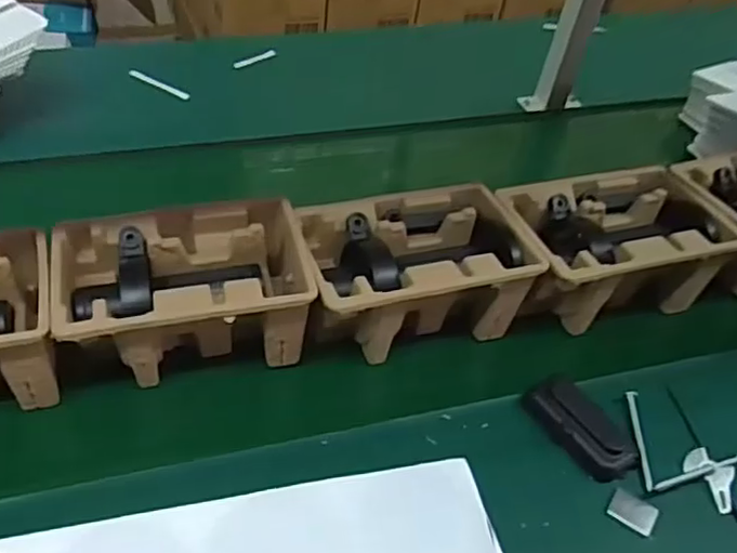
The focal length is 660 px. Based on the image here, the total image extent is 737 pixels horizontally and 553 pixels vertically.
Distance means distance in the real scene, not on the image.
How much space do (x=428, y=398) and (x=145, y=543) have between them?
14.66 inches

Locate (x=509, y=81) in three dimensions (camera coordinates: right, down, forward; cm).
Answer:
(22.8, -31.8, 114.5)

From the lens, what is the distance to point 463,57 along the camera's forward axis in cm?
116.1

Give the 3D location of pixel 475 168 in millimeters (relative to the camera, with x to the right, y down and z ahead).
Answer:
(193, -195, 1252)

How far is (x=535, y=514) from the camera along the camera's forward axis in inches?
22.41

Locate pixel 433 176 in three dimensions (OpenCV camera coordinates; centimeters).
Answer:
(12.1, -18.8, 130.3)

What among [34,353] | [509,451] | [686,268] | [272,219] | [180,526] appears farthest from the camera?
[686,268]

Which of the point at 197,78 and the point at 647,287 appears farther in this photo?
the point at 197,78

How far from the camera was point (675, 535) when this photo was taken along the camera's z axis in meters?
0.57

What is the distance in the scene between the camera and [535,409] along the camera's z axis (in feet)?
2.08

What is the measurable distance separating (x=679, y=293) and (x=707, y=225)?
0.08m

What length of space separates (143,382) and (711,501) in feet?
1.71

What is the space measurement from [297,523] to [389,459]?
0.15 m

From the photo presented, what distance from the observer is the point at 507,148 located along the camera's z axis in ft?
3.98

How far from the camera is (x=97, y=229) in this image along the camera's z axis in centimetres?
60.7

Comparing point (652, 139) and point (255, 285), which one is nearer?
point (255, 285)

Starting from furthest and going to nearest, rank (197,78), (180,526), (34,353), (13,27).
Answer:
(197,78) → (13,27) → (34,353) → (180,526)

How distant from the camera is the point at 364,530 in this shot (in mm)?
467

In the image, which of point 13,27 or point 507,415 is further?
point 13,27

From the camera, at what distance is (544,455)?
607 millimetres

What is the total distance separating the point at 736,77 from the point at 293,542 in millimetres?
1039

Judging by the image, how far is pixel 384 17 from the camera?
1.90 m

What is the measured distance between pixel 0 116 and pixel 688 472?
3.218 ft
